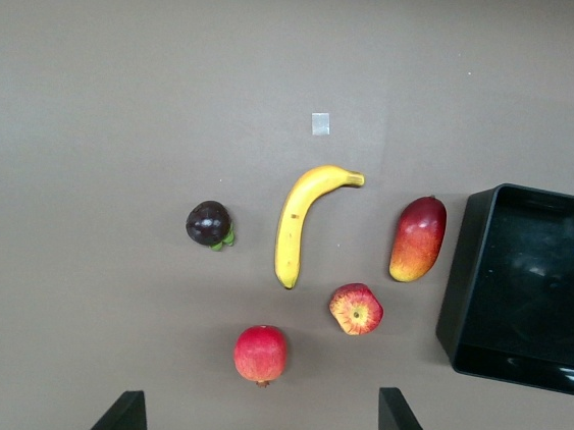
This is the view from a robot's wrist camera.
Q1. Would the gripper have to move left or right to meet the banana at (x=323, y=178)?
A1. right

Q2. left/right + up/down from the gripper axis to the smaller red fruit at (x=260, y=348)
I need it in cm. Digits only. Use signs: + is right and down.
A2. -3.0, 10.6

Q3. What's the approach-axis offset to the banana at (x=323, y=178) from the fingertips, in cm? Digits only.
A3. 38.3

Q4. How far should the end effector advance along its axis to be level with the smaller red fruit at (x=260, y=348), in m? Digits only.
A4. 0.365

